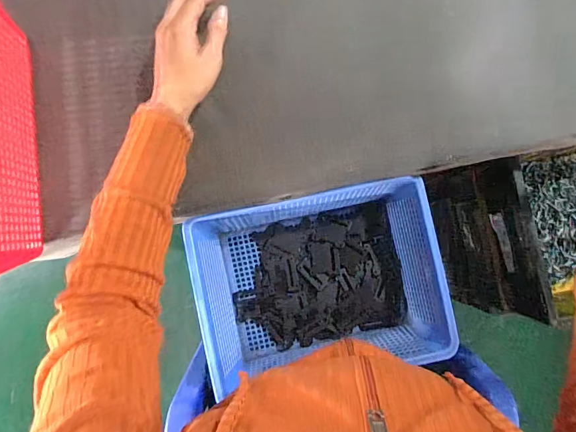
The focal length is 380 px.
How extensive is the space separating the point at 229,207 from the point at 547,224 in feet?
1.635

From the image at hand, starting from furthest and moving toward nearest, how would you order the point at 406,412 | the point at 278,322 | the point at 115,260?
1. the point at 278,322
2. the point at 115,260
3. the point at 406,412

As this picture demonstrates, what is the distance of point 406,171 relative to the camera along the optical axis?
45.1 cm

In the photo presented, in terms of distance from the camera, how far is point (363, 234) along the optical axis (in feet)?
1.827

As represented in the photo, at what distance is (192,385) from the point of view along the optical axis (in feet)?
1.858

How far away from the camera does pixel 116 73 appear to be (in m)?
0.447

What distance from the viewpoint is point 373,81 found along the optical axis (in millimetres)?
454

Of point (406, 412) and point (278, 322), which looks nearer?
point (406, 412)

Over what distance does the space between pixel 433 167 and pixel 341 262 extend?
18.9 centimetres

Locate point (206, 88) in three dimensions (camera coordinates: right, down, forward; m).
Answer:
(-0.081, -0.128, 0.388)

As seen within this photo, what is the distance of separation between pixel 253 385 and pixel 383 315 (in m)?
0.303

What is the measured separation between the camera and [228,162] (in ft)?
1.444

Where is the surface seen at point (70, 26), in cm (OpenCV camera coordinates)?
(-24.5, -21.4, 44.5)

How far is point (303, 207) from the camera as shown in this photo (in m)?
0.555

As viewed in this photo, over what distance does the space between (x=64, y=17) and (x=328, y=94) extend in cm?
31.1

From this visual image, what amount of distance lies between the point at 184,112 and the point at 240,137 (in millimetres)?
78

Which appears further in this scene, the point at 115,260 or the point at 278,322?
the point at 278,322

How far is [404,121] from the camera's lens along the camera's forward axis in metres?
0.455

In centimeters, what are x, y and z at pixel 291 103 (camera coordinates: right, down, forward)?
(0.5, -13.2, 44.7)

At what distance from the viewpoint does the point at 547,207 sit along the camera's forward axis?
0.587 m

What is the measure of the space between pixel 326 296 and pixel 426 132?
0.261 meters

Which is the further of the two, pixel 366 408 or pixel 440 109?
pixel 440 109

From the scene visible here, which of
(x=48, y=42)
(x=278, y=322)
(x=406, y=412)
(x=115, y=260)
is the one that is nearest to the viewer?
(x=406, y=412)
